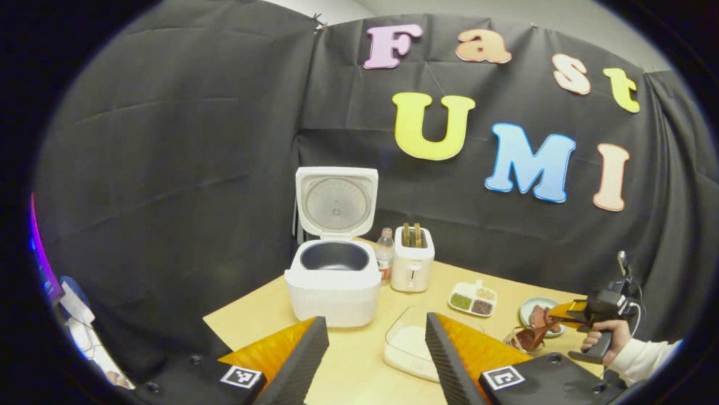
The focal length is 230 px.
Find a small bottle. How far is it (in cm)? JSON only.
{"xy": [385, 255], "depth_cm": 79.4}
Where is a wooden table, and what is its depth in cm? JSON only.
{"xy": [348, 386], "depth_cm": 40.4}
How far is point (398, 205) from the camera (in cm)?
111.3
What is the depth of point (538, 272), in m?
0.903
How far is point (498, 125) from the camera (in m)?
0.793
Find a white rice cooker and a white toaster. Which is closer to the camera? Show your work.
White rice cooker: pixel (334, 285), depth ≈ 53.3 cm
White toaster: pixel (412, 269), depth ≈ 75.6 cm
Depths: 53.3 < 75.6
Closer to the camera: white rice cooker
